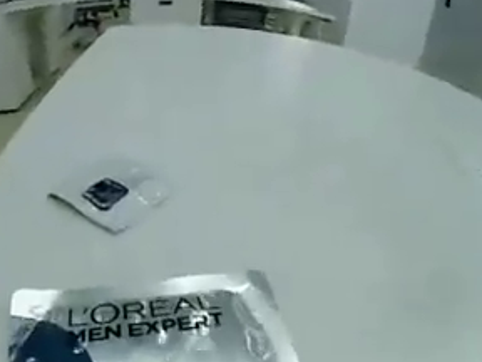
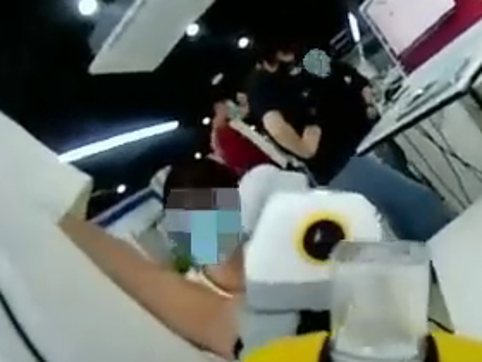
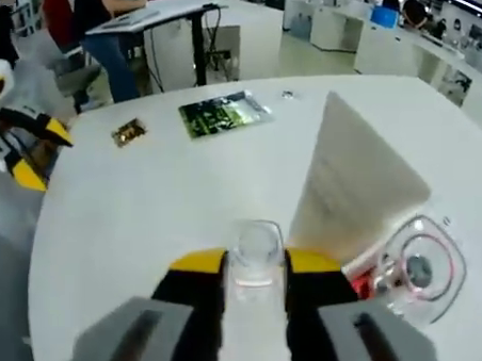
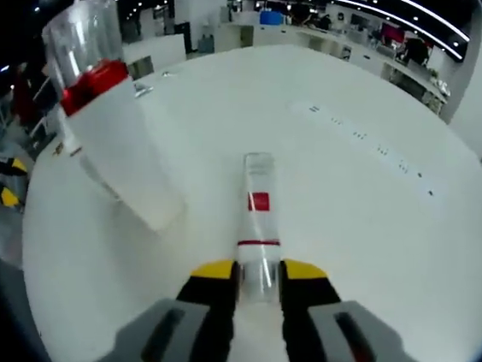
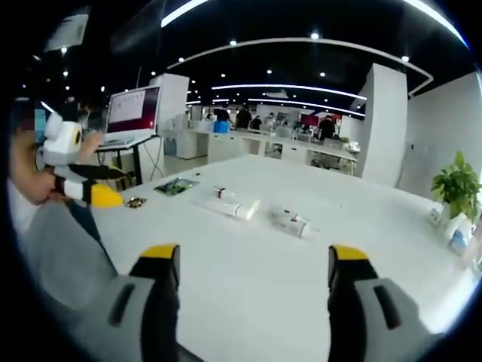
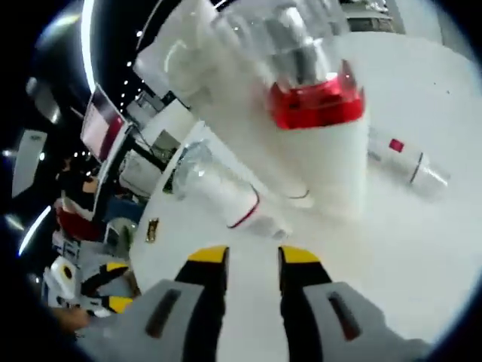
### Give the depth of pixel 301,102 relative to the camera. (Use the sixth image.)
That's 4.6cm.

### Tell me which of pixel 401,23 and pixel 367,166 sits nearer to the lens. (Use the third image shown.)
That would be pixel 367,166.

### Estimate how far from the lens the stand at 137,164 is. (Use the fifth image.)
It's 73.9cm away.

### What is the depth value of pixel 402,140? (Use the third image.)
It's roughly 35.8cm from the lens.

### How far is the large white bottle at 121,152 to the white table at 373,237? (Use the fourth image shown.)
Estimated: 20.4cm.

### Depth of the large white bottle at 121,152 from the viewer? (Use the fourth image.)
The large white bottle at 121,152 sits about 7.8cm away.

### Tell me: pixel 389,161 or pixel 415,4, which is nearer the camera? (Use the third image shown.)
The closer one is pixel 389,161.

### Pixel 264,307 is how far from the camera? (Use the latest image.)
About 12.0cm from the camera.

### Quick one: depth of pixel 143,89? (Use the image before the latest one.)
About 56.9cm from the camera.

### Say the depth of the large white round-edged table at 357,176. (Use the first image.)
Estimated at 28.2cm.

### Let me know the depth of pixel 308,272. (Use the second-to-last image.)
24.8cm or so.

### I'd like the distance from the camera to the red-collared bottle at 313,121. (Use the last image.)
About 4.8cm.

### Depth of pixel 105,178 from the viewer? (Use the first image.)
Around 22.7cm.

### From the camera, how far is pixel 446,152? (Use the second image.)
About 165.8cm.

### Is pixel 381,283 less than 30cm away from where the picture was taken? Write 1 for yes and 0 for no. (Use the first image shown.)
1

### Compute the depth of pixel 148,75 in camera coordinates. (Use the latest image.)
About 310.2cm.

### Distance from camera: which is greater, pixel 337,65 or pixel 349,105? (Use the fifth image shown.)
Pixel 349,105.

